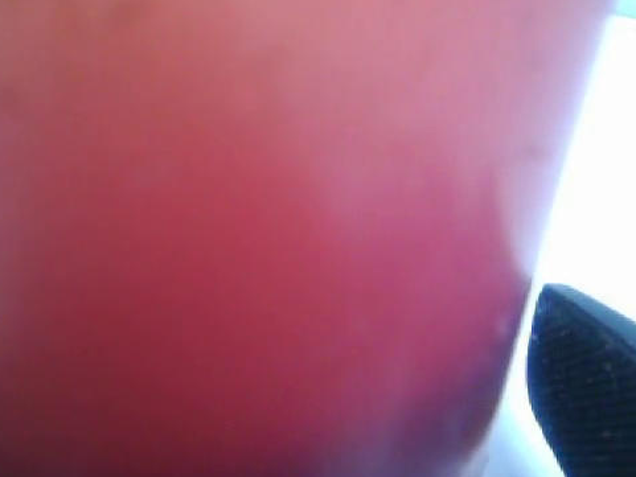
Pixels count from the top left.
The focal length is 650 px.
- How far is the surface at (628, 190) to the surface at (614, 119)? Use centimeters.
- 5.1 cm.
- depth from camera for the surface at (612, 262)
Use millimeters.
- 191 mm.
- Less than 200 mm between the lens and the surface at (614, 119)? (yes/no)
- No.
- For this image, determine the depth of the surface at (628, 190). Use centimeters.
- 21.9 cm.
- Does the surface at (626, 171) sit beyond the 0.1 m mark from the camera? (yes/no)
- Yes.
